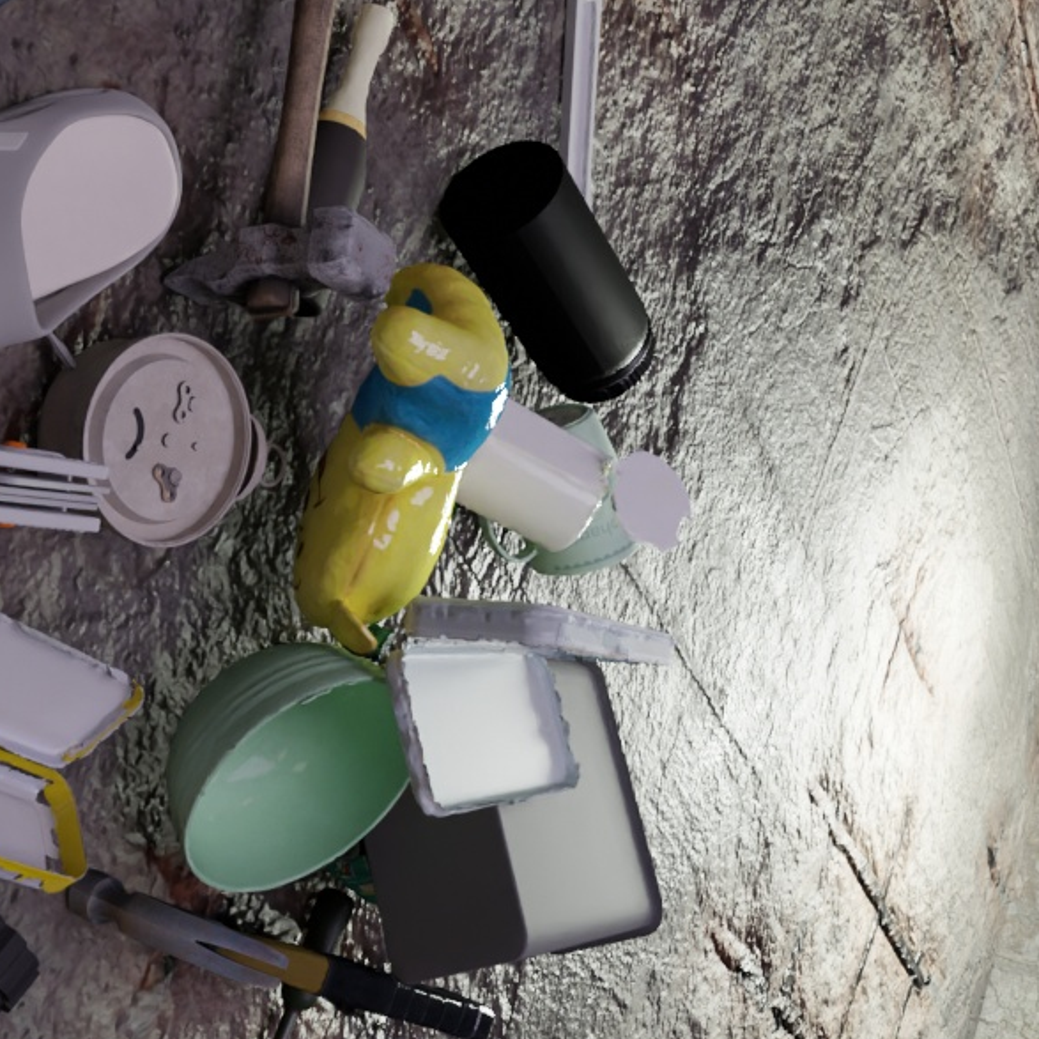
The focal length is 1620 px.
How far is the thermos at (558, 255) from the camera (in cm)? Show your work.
Edges: (480, 156), (627, 391)
Physical span across the view ≈ 18.7 cm
Apparent span = √((627 − 480)² + (391 − 156)²) = 277 px
Depth = focal length × physical span / apparent span = 1620 × 18.7 / 277 = 109.4 cm
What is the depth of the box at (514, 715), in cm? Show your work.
Edges: (385, 659), (675, 659)
Physical span across the view ≈ 16.1 cm
Apparent span = 675 − 385 = 290 px
Depth = focal length × physical span / apparent span = 1620 × 16.1 / 290 = 89.9 cm
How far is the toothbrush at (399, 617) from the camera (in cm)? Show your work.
Edges: (453, 529), (367, 658)
Physical span across the view ≈ 9.9 cm
Apparent span = √((453 − 367)² + (658 − 529)²) = 155 px
Depth = focal length × physical span / apparent span = 1620 × 9.9 / 155 = 103.5 cm
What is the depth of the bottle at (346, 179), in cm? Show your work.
Edges: (369, 3), (345, 296)
Physical span across the view ≈ 16.5 cm
Apparent span = √((369 − 345)² + (296 − 3)²) = 294 px
Depth = focal length × physical span / apparent span = 1620 × 16.5 / 294 = 90.9 cm
